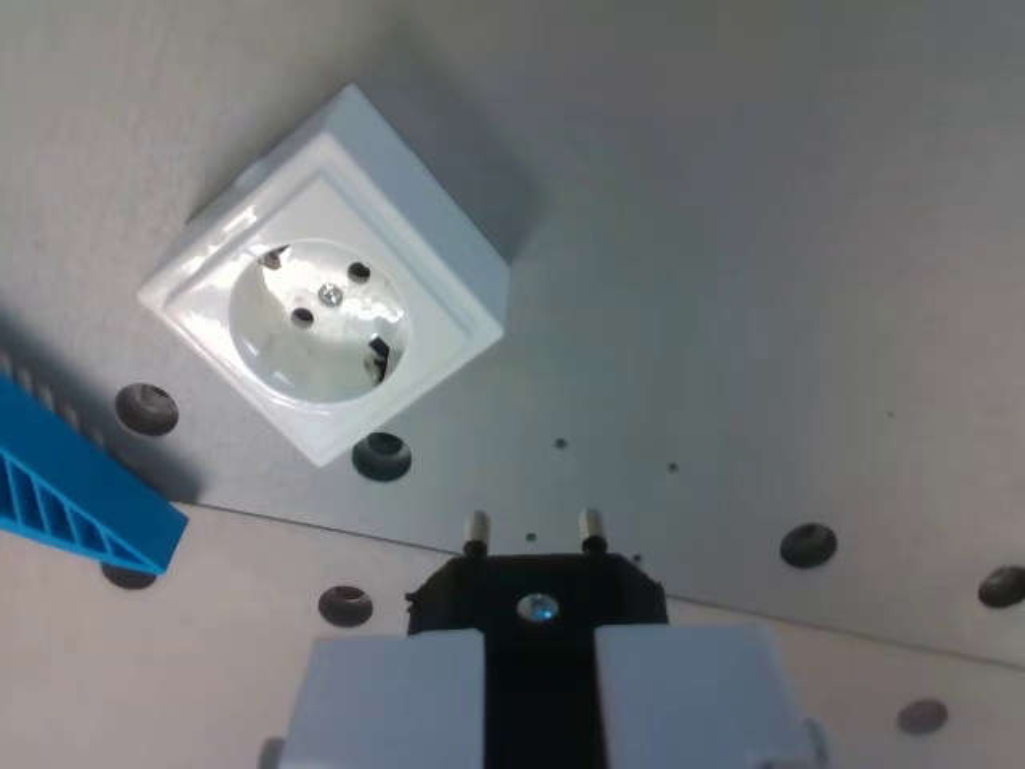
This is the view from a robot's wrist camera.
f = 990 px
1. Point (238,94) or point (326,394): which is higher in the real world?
point (326,394)
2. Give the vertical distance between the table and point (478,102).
0 millimeters
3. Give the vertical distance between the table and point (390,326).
36 millimeters
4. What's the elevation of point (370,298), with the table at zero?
33 millimeters
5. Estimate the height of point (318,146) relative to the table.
45 millimeters
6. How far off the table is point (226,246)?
48 millimeters
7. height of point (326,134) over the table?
43 millimeters
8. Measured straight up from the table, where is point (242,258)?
49 millimeters
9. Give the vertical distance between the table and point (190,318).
49 millimeters
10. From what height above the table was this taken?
253 millimeters
